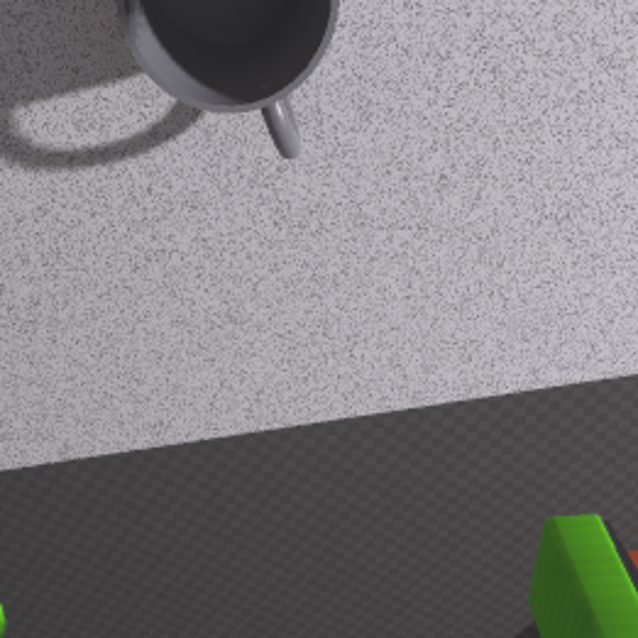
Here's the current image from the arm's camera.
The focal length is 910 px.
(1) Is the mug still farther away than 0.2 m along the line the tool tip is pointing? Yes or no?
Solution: yes
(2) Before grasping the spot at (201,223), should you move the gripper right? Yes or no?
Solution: no
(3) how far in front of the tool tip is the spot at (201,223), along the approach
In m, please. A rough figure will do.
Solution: approximately 0.37 m
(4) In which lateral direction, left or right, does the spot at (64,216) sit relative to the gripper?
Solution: left
